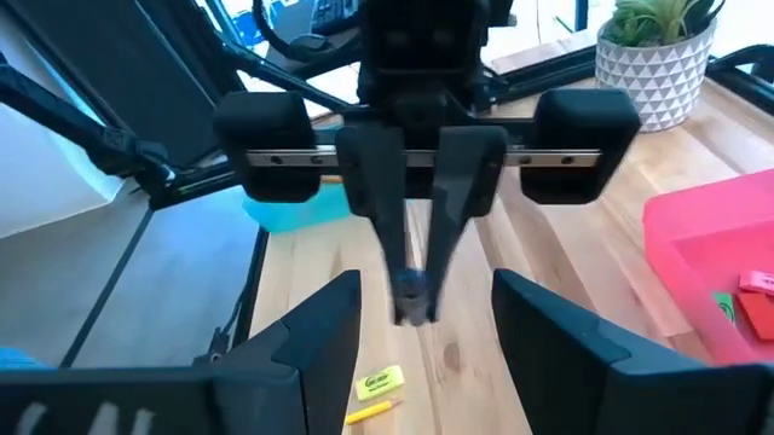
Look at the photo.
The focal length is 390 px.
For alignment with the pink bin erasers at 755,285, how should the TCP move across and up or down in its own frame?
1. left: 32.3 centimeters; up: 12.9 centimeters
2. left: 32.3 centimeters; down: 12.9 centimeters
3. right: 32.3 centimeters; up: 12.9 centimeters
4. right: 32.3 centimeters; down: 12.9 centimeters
4. right: 32.3 centimeters; down: 12.9 centimeters
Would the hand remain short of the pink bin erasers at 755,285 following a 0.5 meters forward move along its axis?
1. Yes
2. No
2. No
